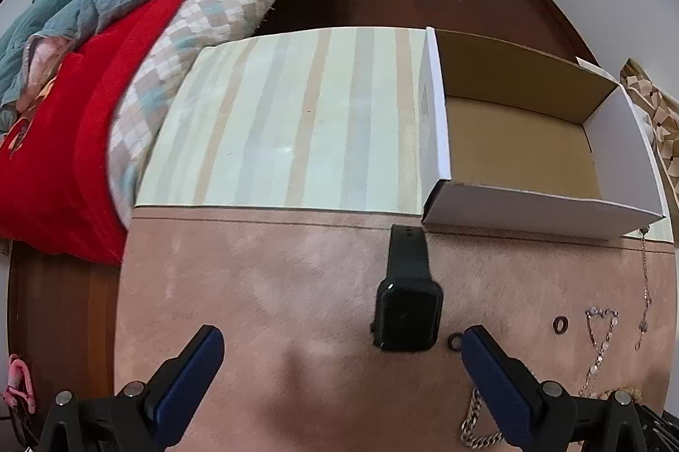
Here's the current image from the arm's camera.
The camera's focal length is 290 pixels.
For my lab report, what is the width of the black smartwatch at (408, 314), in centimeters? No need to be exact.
3 cm
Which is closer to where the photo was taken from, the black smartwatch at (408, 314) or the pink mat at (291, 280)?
The black smartwatch
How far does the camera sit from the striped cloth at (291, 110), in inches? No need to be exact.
9 in
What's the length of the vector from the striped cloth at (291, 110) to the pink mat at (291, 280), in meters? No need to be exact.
0.14 m
